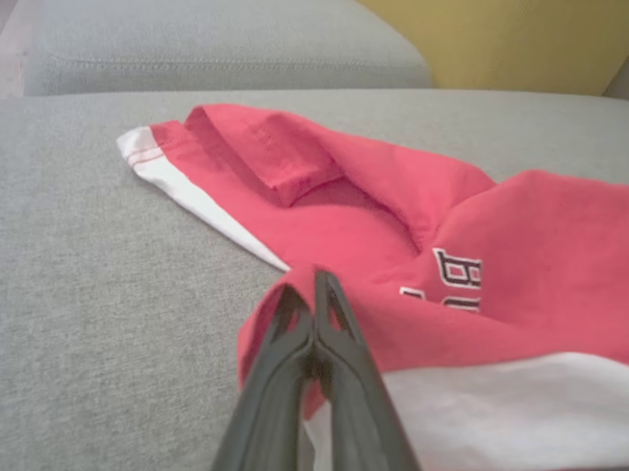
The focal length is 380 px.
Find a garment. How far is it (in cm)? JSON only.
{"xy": [582, 309], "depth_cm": 15.1}
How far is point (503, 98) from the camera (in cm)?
38.3
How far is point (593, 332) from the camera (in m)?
0.143
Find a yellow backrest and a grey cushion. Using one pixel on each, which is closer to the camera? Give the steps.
Yellow backrest: at (516, 21), depth: about 51.5 cm
Grey cushion: at (165, 21), depth: about 45.4 cm
Depths: 45.4 < 51.5
Closer: grey cushion
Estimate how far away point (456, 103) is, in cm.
34.8
